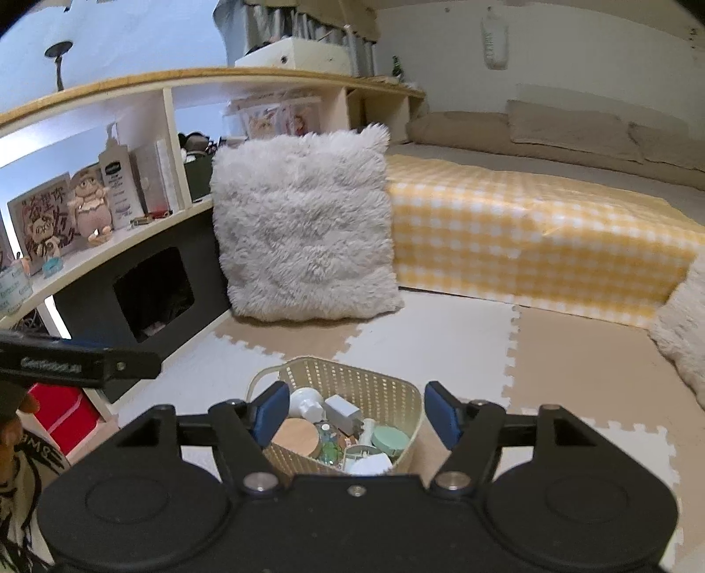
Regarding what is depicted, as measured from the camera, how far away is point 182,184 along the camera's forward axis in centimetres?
52.8

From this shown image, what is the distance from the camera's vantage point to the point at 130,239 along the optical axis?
0.454 metres

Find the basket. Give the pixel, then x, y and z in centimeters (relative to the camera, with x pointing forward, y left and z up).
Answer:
(387, 388), at (38.3, -3.3, -9.8)

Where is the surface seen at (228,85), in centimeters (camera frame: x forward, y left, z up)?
(58.5, 30.2, 50.6)

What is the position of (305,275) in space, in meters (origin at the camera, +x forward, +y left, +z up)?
(0.592, 0.099, 0.055)

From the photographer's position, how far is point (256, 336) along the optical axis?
2.086 feet

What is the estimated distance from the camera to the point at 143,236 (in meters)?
0.478

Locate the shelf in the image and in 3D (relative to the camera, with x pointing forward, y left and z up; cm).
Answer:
[133,238], at (45.9, 39.1, 11.6)

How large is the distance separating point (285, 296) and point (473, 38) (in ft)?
6.148

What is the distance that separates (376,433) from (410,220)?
16.52 inches

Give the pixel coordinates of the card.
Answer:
[42, 219]

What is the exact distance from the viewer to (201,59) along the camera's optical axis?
2.764ft

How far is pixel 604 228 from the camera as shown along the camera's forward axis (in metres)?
0.456

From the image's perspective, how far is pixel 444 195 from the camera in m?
0.588

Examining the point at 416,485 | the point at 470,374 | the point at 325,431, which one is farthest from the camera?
the point at 470,374

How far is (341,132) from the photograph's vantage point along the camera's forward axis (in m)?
0.569

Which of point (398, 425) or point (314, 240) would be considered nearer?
point (398, 425)

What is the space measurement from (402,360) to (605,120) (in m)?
1.819

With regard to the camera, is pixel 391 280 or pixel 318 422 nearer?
pixel 318 422

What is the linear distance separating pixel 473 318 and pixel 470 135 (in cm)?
125.3
